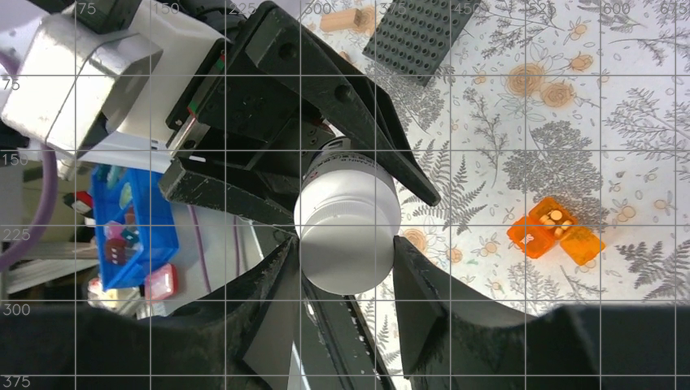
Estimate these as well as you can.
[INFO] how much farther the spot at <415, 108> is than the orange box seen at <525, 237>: 120 mm
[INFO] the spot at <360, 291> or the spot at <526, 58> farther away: the spot at <526, 58>
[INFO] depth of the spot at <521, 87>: 407 mm
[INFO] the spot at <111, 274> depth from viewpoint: 804 mm
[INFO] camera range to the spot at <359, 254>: 141 mm
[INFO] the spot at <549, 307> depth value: 361 mm
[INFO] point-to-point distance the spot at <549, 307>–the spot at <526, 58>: 282 mm
